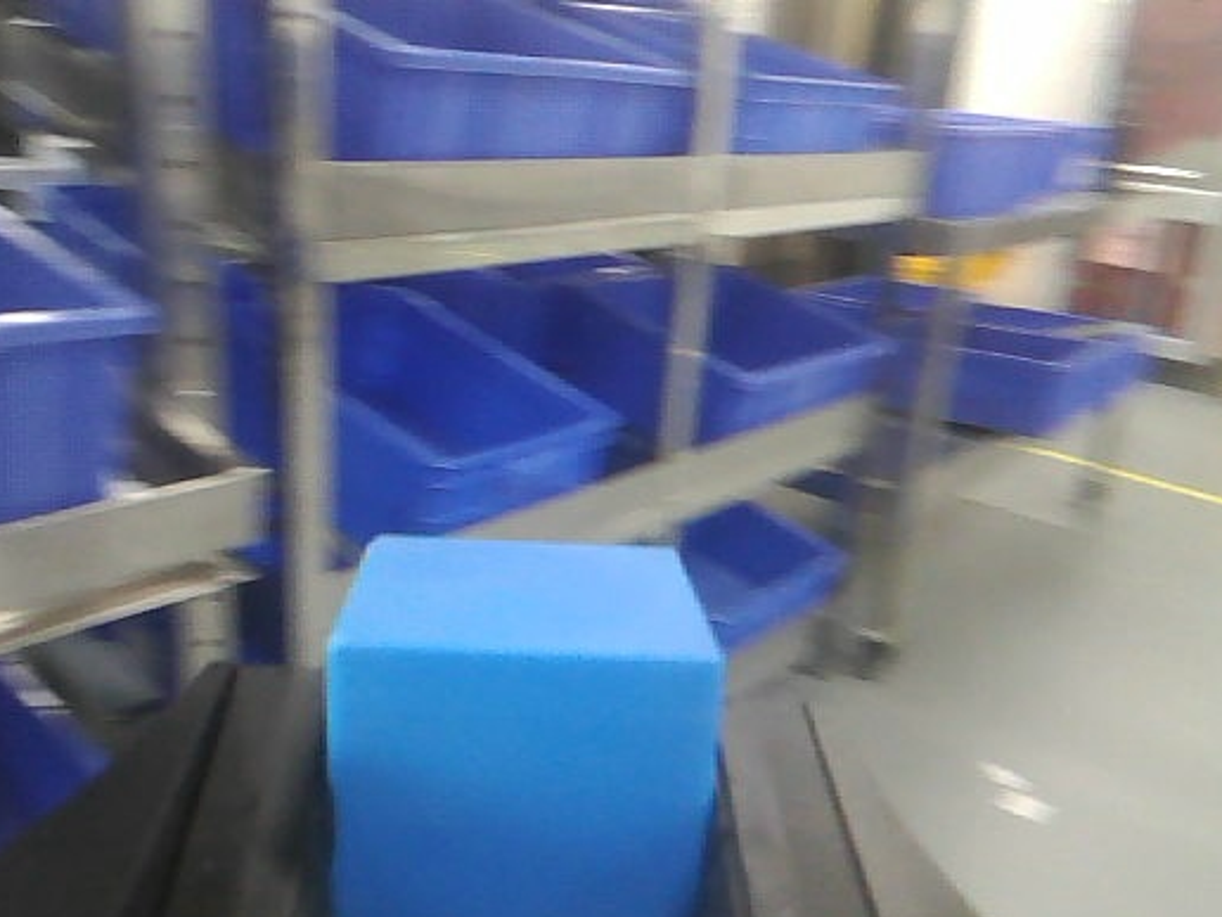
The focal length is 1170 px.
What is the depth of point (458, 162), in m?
1.168
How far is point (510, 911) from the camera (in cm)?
10.6
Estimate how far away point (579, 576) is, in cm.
11.1
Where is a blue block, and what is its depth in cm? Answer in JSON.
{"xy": [524, 693], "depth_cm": 9.7}
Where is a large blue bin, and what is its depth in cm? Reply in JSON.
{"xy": [439, 77], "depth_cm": 111.6}
